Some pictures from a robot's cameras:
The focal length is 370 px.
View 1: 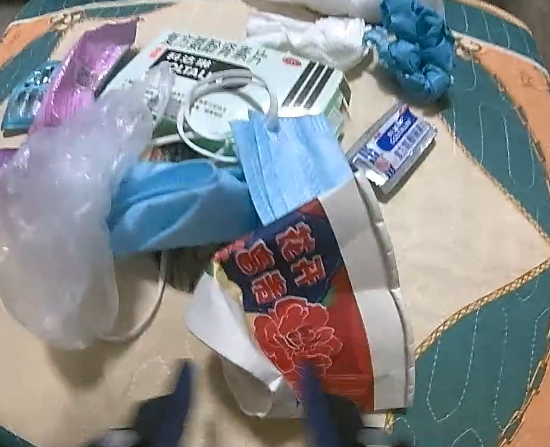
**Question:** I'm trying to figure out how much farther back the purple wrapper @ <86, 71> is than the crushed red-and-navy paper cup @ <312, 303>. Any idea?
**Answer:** 3.2 inches

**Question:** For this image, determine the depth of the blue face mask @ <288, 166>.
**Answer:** 6.0 inches

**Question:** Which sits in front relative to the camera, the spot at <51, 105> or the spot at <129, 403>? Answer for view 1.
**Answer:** the spot at <129, 403>

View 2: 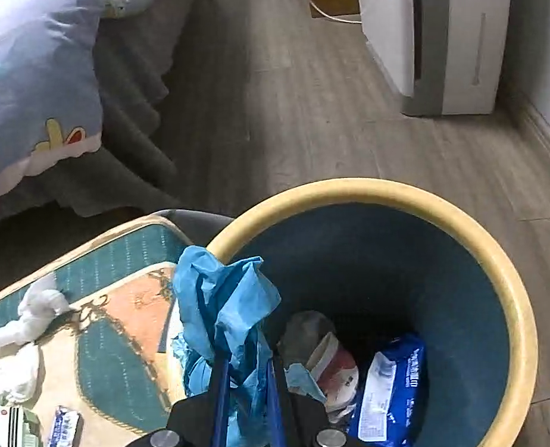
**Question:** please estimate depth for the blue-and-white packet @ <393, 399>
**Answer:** 13.7 inches

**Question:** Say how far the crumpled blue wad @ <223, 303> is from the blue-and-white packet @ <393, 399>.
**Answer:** 12.4 inches

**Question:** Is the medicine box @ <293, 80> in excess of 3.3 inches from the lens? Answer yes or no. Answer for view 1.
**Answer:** yes

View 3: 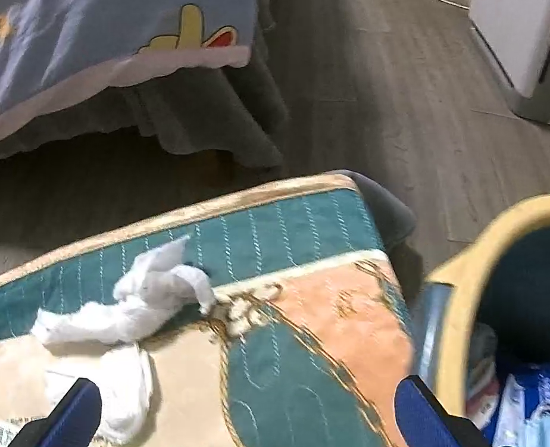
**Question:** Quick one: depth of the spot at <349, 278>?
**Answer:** 8.4 inches

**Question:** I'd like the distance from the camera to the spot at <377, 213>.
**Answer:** 12.8 inches

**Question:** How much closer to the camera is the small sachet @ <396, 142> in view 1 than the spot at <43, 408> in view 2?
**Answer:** 2.7 inches

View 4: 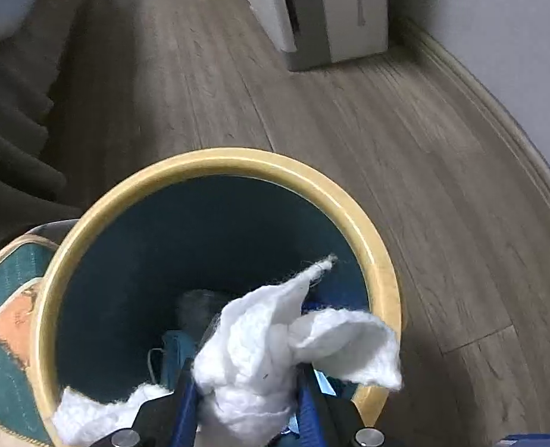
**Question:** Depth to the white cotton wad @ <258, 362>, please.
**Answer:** 3.4 inches

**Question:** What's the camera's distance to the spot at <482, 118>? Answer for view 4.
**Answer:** 21.8 inches

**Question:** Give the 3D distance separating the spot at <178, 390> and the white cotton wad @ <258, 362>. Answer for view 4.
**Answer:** 1.0 inches

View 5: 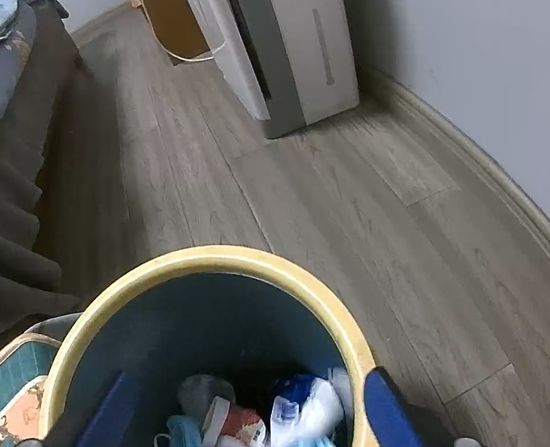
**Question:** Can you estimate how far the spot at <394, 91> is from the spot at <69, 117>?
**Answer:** 45.3 inches

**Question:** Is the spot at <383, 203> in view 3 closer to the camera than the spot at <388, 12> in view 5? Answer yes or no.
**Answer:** yes

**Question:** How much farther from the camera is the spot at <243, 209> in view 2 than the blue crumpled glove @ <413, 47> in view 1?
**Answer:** 18.4 inches

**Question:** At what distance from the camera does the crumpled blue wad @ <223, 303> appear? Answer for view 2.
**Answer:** 4.7 inches

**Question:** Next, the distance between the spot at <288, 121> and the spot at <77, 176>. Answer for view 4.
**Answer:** 17.8 inches

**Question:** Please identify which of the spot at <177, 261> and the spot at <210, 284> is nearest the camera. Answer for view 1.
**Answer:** the spot at <210, 284>

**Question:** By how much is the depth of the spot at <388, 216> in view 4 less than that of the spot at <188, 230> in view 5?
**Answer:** 5.9 inches

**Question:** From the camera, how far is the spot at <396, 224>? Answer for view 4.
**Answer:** 20.2 inches

